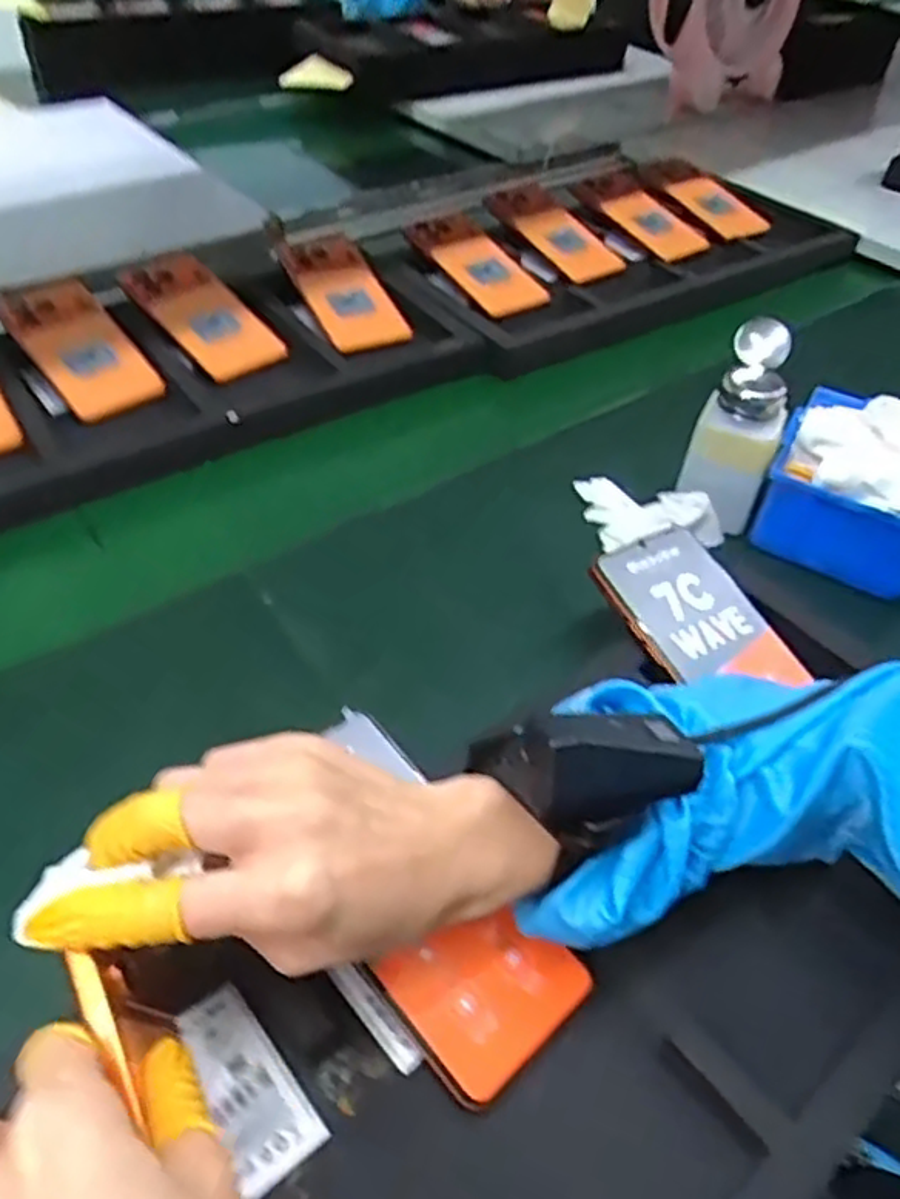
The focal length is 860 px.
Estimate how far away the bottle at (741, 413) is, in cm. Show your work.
Edges: (788, 328), (714, 511)
Actual span ~ 13.2 cm
Span in the image = sqrt((788 - 714)**2 + (511 - 328)**2) = 197 px
Distance = focal length * actual span / span in the image = 860 * 13.2 / 197 = 57.6 cm
